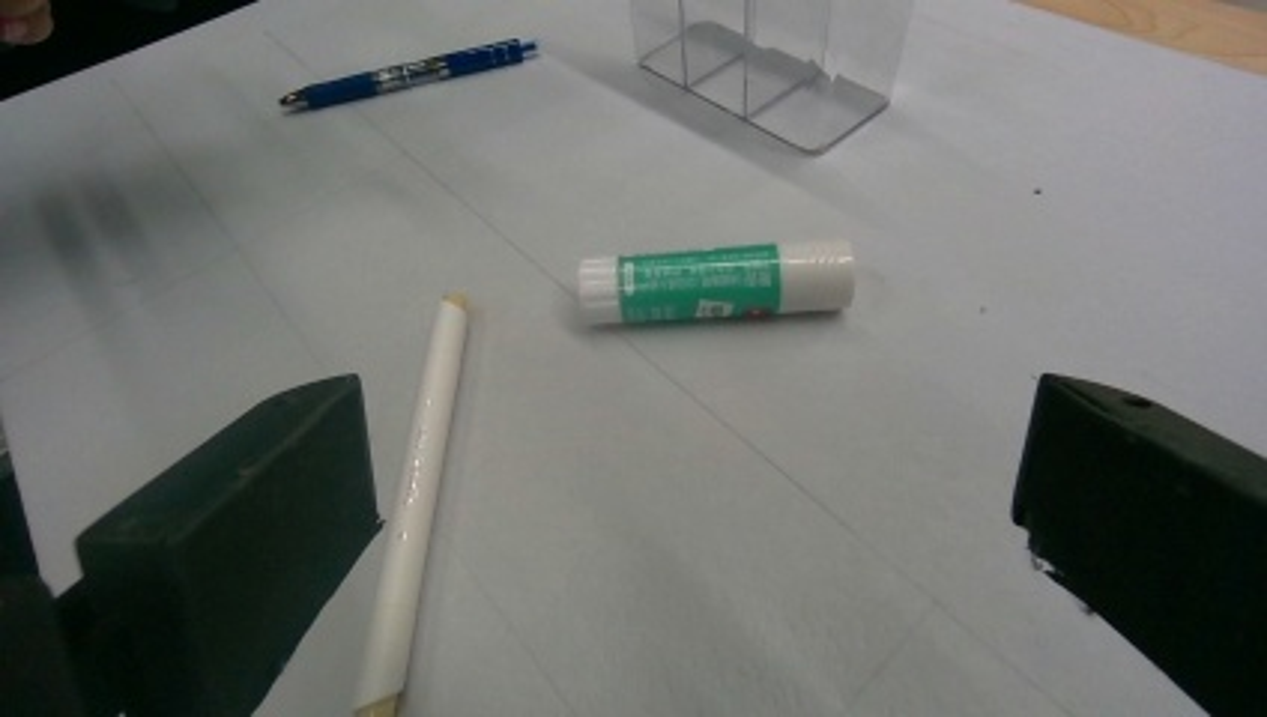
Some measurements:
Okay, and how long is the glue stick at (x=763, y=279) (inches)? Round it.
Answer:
4 inches end to end.
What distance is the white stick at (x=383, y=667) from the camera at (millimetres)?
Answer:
That's 173 millimetres.
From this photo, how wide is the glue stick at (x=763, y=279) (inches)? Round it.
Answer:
About 1 inch.
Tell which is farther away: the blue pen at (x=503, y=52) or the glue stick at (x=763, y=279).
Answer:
The blue pen is the farther one.
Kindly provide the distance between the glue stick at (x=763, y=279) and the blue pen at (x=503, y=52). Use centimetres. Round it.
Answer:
Somewhere around 23 centimetres.
